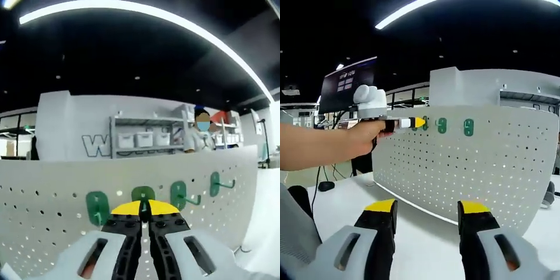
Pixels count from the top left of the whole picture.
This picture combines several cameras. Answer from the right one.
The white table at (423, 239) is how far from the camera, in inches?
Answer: 10.6 in
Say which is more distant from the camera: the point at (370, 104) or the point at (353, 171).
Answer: the point at (353, 171)
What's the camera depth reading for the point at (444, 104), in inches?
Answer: 111.1 in
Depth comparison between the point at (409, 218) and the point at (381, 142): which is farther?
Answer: the point at (381, 142)
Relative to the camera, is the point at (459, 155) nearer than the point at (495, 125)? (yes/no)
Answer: no
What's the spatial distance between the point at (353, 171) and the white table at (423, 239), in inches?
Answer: 33.8 in
